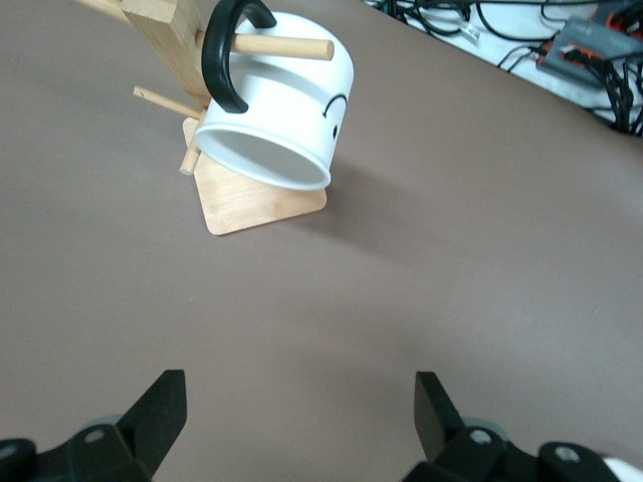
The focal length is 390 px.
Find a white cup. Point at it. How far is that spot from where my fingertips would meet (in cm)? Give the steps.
Where the fingertips would meet: pixel (300, 392), depth ≈ 16.4 cm
White cup: pixel (299, 104), depth ≈ 23.2 cm
Forward = object depth − fingertip depth = 23.2 − 16.4 = 6.8 cm
Right of the fingertips ≈ -0.4 cm
Down from the fingertips ≈ -14.6 cm
Distance = √(forward² + right² + down²) = √(6.8² + (-0.4)² + (-14.6)²) = 16.1 cm
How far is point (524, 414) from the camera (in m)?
0.520
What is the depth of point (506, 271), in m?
0.526
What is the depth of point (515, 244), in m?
0.528
